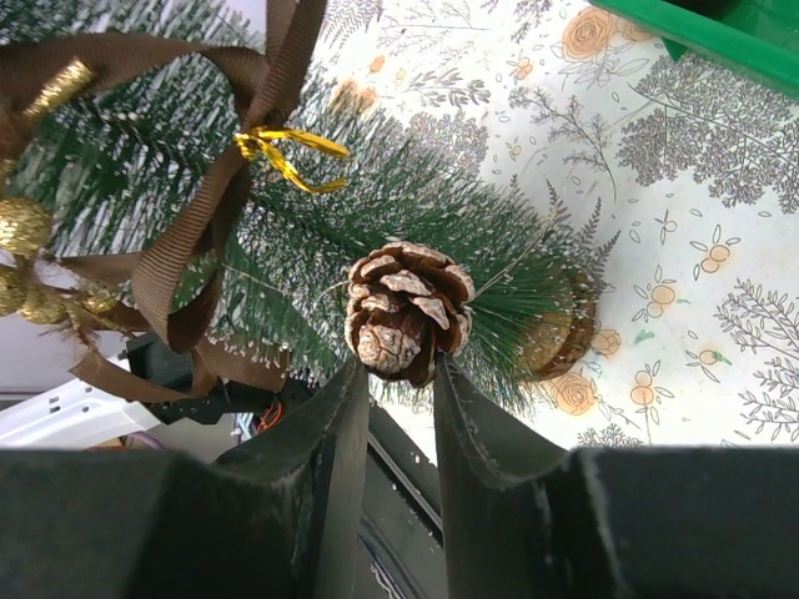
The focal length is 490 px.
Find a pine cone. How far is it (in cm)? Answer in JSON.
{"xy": [408, 290], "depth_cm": 12.9}
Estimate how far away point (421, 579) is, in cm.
38.0
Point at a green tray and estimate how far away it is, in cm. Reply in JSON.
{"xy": [769, 21], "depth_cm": 26.8}
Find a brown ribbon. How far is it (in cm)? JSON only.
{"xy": [267, 80], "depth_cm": 11.2}
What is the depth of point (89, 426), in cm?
42.2
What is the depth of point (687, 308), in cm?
27.9
